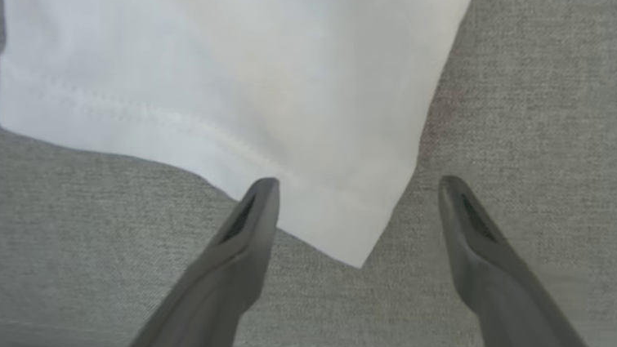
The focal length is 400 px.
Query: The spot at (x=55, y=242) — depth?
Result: 14.5 centimetres
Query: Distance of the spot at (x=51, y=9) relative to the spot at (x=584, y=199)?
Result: 14.9 centimetres
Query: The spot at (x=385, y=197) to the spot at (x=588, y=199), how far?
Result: 5.7 centimetres
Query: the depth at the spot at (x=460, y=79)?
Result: 10.1 centimetres
